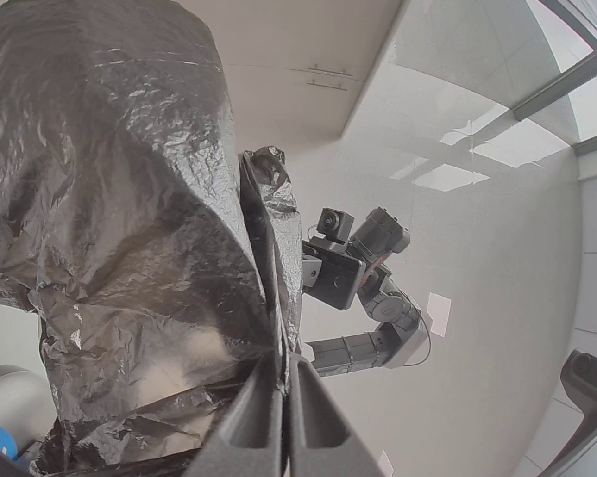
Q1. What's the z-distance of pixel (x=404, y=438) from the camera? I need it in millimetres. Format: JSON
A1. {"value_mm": 1072}

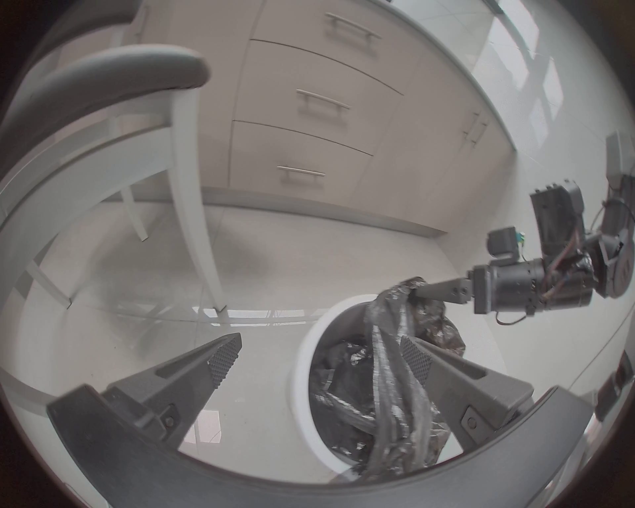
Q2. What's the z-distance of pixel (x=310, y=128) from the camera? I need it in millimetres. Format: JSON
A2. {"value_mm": 427}

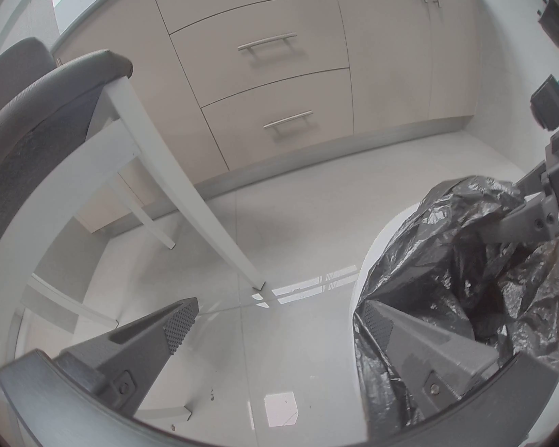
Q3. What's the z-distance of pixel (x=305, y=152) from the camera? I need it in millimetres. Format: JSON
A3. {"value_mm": 632}

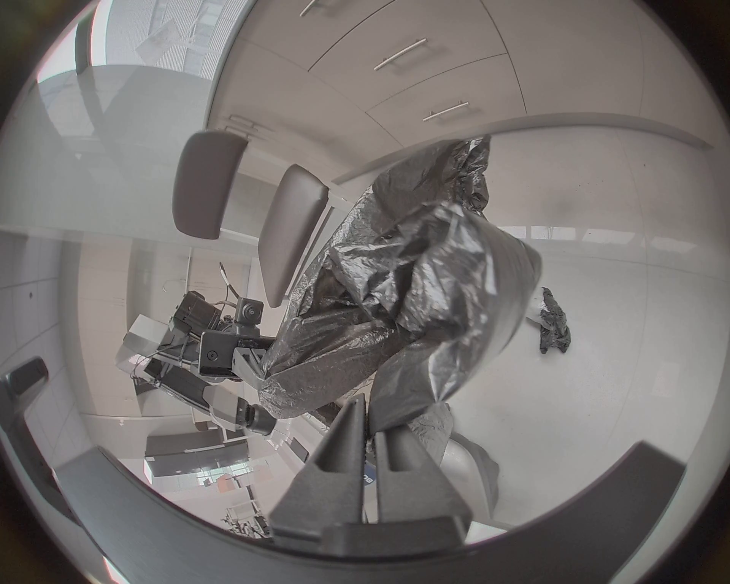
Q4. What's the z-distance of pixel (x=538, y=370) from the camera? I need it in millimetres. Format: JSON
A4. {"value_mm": 412}

